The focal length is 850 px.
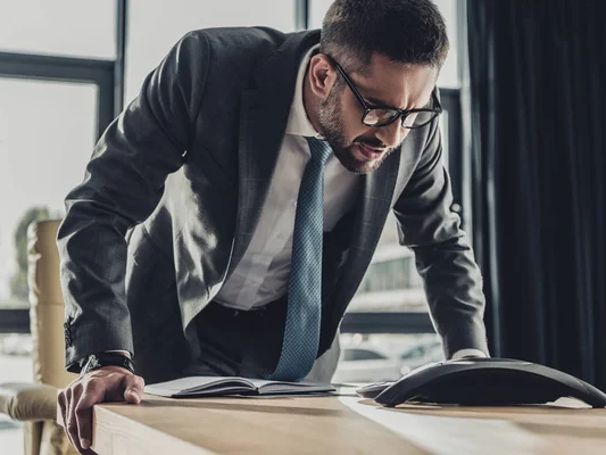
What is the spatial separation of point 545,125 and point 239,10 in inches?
52.1

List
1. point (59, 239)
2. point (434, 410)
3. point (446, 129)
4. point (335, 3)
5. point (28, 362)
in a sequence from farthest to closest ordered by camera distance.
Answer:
1. point (446, 129)
2. point (28, 362)
3. point (335, 3)
4. point (59, 239)
5. point (434, 410)

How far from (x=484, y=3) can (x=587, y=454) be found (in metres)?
3.12

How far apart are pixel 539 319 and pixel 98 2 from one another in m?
2.08

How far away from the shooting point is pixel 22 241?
9.90 ft

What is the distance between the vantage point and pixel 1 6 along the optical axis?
123 inches

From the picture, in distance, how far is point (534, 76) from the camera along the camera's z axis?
136 inches

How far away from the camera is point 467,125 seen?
3405 millimetres

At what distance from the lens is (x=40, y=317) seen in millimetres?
2348

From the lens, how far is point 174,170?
1.30 m

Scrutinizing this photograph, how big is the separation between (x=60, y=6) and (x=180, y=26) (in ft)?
1.45

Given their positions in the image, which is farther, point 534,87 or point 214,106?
point 534,87

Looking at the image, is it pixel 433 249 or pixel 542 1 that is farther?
pixel 542 1

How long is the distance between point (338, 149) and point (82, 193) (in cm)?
40

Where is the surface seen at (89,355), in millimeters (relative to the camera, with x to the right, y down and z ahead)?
(-258, 154, 1032)

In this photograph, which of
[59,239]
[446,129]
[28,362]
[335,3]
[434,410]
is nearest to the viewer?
[434,410]

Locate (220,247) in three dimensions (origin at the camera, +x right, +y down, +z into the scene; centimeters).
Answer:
(-12, 3, 128)

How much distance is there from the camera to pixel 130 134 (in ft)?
4.09

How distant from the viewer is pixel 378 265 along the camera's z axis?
3443mm

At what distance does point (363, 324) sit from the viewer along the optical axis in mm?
3274

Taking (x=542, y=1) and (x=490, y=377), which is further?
(x=542, y=1)

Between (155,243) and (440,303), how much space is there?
0.49 m

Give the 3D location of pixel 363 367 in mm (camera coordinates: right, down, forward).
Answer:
(239, 557, 3370)
